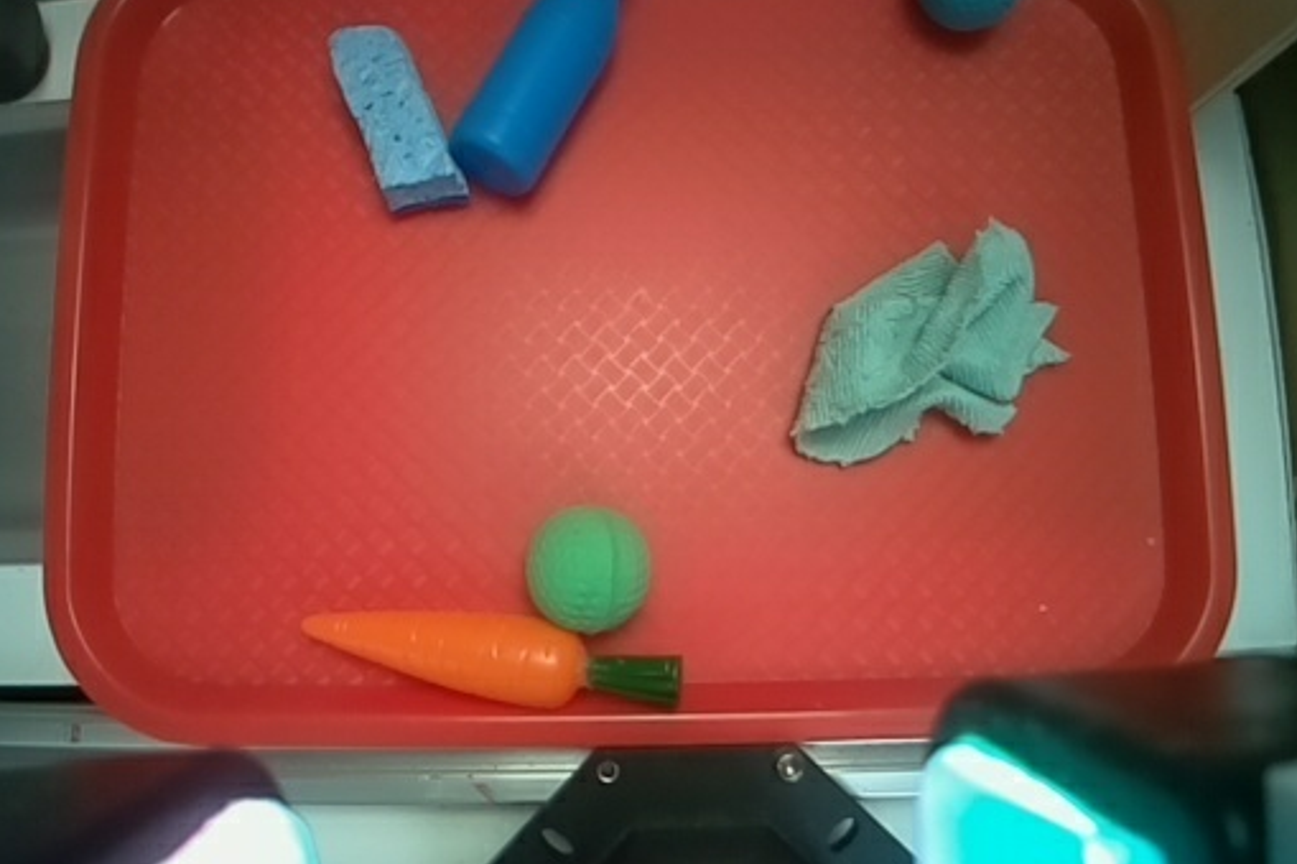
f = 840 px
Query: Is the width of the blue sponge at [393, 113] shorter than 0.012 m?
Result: no
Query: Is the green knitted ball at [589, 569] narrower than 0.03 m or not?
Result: no
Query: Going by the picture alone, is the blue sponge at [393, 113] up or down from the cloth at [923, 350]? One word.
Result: up
